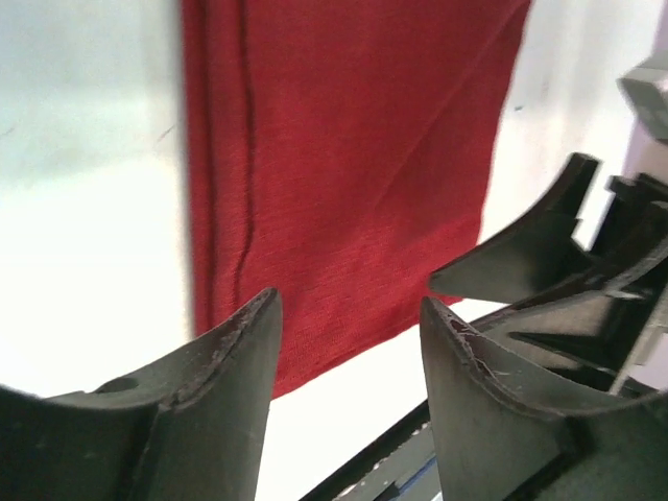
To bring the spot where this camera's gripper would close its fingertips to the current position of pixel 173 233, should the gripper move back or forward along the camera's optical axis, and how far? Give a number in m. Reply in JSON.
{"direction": "forward", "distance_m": 0.046}

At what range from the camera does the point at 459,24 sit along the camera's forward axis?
0.270 meters

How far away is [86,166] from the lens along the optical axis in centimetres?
16.5

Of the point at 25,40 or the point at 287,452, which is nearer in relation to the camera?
the point at 25,40

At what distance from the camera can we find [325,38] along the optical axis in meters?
0.212

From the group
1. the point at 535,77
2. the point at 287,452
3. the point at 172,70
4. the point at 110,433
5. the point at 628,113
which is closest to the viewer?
the point at 110,433

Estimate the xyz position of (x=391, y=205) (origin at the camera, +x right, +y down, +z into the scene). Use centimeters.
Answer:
(3.7, -2.9, 28.5)

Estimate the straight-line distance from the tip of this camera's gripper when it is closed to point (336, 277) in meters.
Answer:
0.120

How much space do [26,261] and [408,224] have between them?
0.213 m

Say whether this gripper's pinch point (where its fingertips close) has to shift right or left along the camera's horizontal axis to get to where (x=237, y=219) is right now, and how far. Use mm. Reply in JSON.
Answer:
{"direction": "left", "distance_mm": 50}

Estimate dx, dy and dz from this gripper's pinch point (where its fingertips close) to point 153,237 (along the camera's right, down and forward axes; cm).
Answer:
(-8.0, -2.4, 4.0)

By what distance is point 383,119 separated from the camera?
0.254 m

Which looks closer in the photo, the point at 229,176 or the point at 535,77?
the point at 229,176

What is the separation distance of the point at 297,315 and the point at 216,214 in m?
0.082

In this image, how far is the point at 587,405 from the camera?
2.34 inches

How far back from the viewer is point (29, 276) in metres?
0.163

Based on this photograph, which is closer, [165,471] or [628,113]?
[165,471]

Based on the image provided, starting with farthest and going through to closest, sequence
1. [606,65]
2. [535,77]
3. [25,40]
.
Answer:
[606,65] → [535,77] → [25,40]

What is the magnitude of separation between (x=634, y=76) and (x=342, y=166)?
14.9cm

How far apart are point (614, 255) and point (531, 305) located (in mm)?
42

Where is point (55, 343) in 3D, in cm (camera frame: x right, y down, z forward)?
(-10.6, 3.6, 17.5)

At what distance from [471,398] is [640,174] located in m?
0.211

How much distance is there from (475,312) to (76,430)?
415 mm

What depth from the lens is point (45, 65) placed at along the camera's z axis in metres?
0.148

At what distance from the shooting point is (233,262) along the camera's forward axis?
0.212 meters

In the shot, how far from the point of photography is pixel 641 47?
54.0 cm

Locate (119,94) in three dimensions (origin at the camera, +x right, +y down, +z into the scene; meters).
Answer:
(-0.077, -0.056, 0.165)
